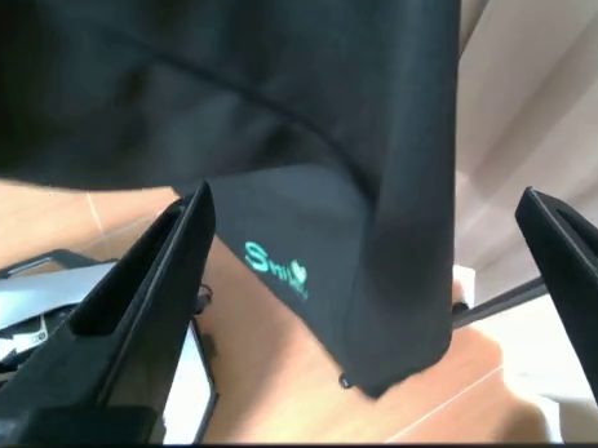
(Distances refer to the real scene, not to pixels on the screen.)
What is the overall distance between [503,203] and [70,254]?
0.931m

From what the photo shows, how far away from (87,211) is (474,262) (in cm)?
105.0

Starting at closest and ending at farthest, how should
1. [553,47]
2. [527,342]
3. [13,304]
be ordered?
1. [553,47]
2. [13,304]
3. [527,342]

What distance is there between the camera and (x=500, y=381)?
3.594ft

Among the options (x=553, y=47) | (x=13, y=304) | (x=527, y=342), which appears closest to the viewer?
(x=553, y=47)

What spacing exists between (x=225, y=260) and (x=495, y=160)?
2.511ft

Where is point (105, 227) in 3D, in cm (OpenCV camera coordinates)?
(-50.1, 1.0, 113.1)

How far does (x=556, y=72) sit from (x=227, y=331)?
0.953 metres

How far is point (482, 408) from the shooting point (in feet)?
3.510

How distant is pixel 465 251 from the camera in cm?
107.7

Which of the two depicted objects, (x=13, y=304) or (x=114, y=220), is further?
(x=114, y=220)

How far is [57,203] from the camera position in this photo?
115.1 centimetres

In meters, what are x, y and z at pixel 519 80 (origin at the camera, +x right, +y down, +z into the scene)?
(0.369, -0.240, 0.664)

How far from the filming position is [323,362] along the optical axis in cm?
112.0

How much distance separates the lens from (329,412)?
1073mm

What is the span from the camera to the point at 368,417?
106.8 cm

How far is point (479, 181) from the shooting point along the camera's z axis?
2.888ft

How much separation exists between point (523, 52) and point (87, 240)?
1.064 m

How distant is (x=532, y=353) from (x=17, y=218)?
4.417ft

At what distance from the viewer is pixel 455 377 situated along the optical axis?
3.607ft

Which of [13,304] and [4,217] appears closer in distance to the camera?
[13,304]

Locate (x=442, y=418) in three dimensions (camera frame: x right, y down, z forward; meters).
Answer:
(0.377, 0.513, 1.063)
